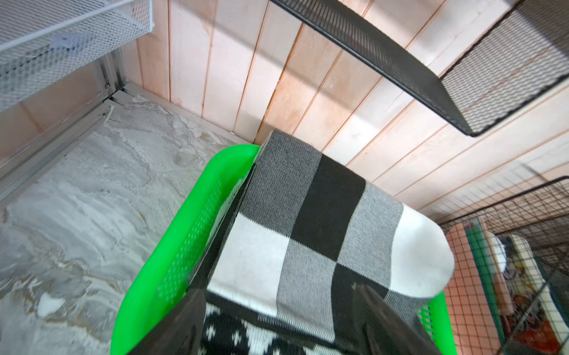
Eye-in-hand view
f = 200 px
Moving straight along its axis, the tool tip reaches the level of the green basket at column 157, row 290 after 5.4 cm.
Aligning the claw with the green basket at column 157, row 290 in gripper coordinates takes 10.8 cm left and 7.1 cm down.
